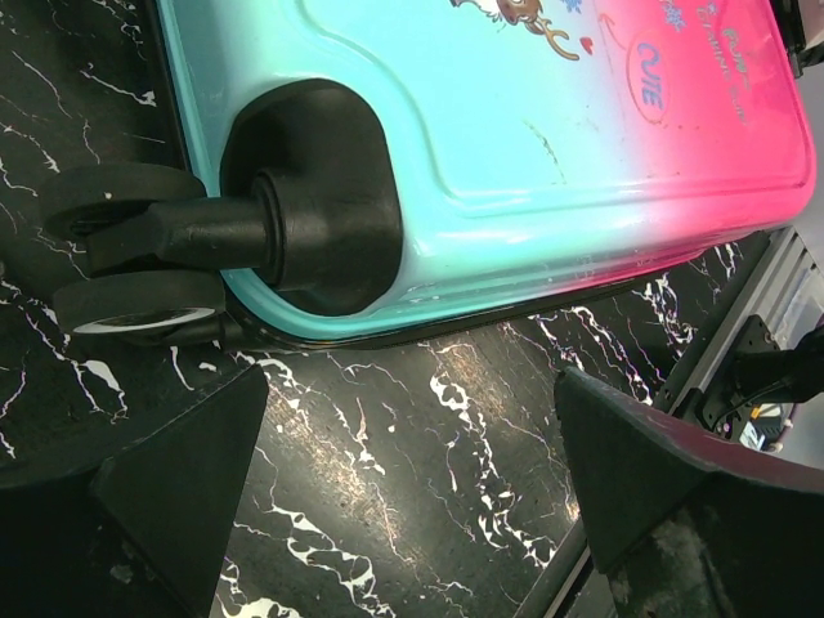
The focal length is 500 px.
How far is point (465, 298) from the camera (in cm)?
25.3
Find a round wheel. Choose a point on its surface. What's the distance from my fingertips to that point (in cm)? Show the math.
Where the fingertips would meet: pixel (407, 378), depth ~ 14.9 cm
Round wheel: pixel (84, 200), depth ~ 15.3 cm
Forward = object depth - fingertip depth = 15.3 - 14.9 = 0.4 cm
Right of the fingertips ~ -10.0 cm
Down from the fingertips ~ -5.4 cm
Straight-line distance = sqrt(forward**2 + right**2 + down**2) = sqrt(0.4**2 + (-10.0)**2 + (-5.4)**2) = 11.4 cm
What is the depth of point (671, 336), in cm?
59.3
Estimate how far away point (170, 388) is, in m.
0.341
